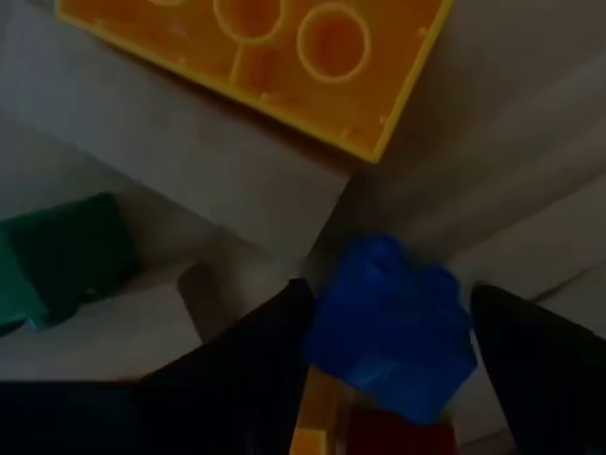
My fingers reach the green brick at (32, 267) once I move 7.9 cm left, 2.0 cm up and 2.0 cm back.
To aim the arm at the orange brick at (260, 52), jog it 2.9 cm left and 6.1 cm up.
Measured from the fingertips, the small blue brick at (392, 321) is 2.4 cm away.
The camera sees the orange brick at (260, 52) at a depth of 7.4 cm.
